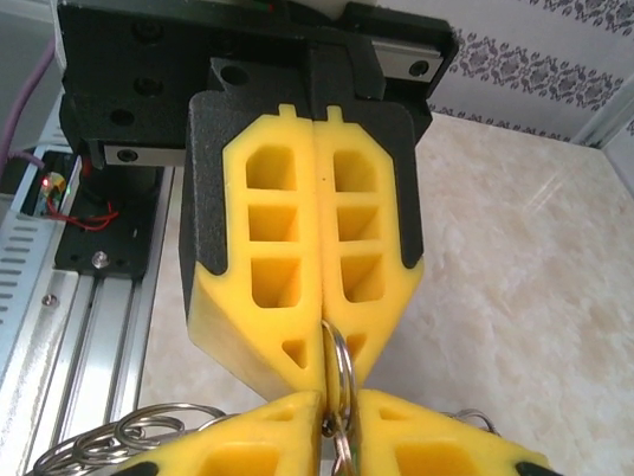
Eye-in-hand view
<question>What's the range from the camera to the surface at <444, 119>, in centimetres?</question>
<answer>Roughly 71 cm.</answer>
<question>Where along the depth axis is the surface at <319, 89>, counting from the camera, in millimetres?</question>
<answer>Roughly 108 mm.</answer>
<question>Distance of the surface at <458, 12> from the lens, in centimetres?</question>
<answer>Roughly 66 cm.</answer>
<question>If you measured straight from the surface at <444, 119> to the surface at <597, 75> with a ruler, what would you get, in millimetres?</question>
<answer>Roughly 297 mm.</answer>
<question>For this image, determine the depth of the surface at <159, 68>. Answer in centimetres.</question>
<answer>Roughly 11 cm.</answer>
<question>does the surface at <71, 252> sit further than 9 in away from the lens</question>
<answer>Yes.</answer>
